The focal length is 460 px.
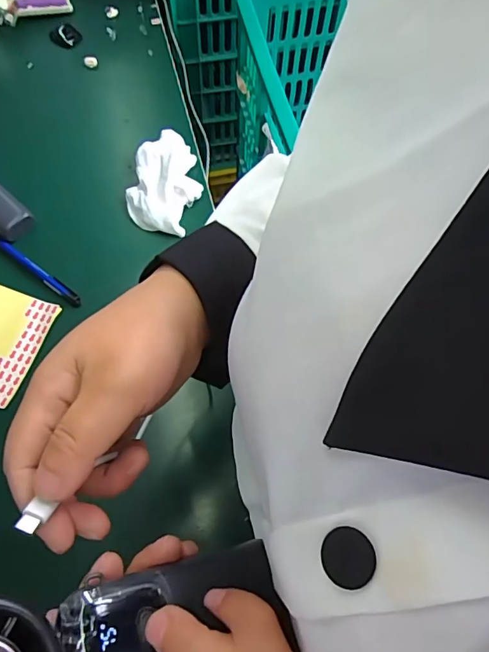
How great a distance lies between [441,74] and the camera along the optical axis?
158 mm

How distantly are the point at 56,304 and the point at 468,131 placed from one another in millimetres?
437

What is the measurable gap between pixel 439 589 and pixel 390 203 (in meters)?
0.120

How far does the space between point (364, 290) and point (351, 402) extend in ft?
0.124

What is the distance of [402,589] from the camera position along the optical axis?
0.135 meters

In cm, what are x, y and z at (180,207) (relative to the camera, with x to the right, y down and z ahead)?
(-7.4, -13.4, 54.0)

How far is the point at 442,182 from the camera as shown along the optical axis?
5.99 inches

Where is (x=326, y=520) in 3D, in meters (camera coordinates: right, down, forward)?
(0.028, 0.067, 0.157)

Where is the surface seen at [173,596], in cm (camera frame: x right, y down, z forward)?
(-2.9, 11.1, 18.0)

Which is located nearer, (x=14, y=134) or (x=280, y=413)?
(x=280, y=413)

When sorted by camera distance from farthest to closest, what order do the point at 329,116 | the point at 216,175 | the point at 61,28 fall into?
the point at 216,175 > the point at 61,28 > the point at 329,116

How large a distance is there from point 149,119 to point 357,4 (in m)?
0.498

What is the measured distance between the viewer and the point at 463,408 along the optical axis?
0.128m

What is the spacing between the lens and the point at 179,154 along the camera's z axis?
22.36 inches

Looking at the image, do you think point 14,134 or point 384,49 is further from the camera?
point 14,134

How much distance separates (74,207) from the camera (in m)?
0.548

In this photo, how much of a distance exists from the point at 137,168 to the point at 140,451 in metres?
0.436

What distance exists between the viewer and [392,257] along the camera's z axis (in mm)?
156

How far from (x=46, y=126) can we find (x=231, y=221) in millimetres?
448

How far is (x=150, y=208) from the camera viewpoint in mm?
526

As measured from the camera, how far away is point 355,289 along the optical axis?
0.160 meters

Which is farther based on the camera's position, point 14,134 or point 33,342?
point 14,134

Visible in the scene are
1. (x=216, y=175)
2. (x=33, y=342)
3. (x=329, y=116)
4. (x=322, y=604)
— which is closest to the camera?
(x=322, y=604)
